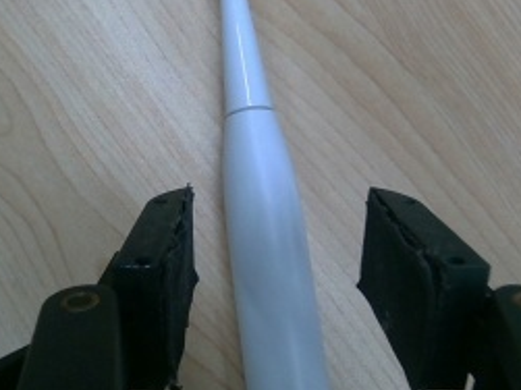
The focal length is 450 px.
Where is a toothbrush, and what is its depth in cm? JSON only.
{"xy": [283, 357], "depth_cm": 11.5}
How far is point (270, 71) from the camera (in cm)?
16.3
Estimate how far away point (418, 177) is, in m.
0.166
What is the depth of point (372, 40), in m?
0.170
